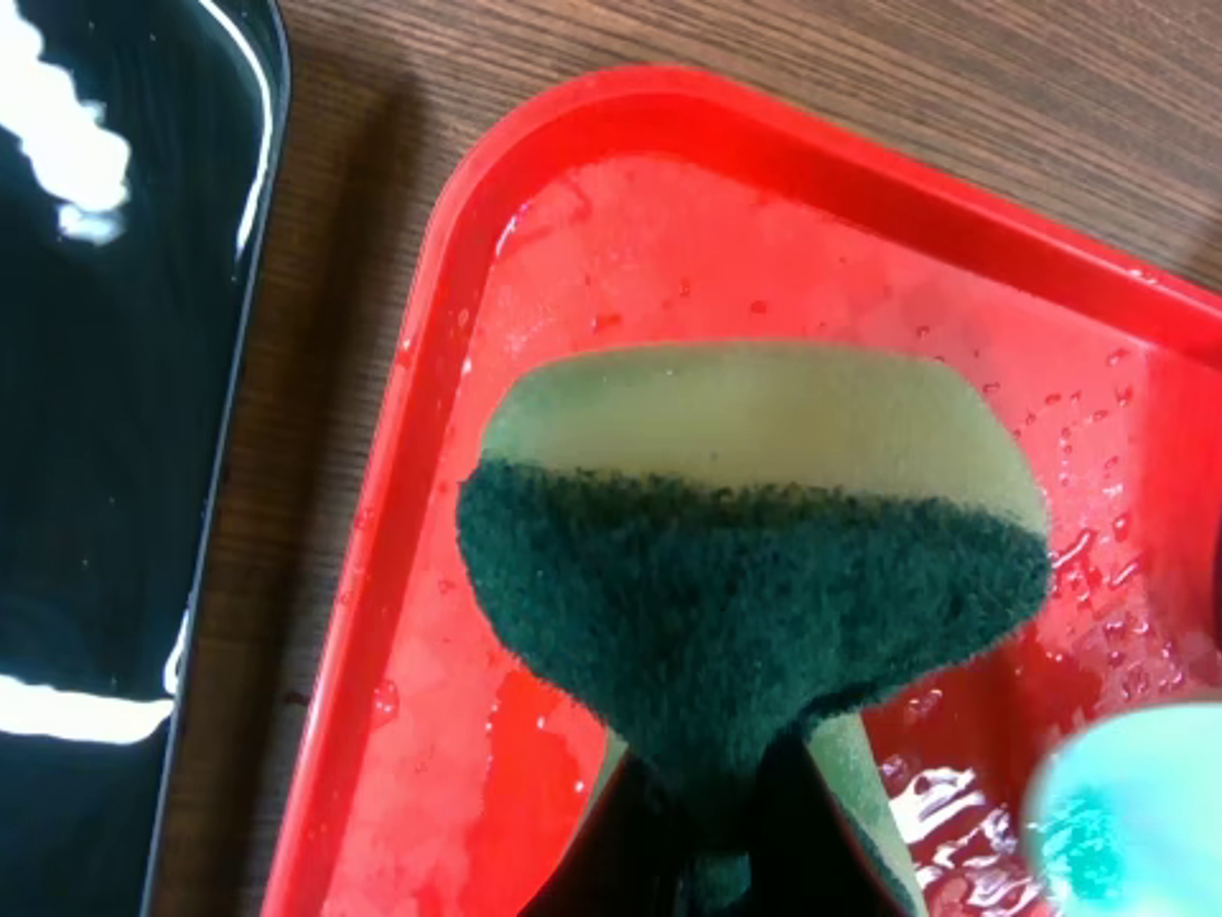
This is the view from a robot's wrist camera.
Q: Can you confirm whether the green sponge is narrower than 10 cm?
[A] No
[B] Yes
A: B
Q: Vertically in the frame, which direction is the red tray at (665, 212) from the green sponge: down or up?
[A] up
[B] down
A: A
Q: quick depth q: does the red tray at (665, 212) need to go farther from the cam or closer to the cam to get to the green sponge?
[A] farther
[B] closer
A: B
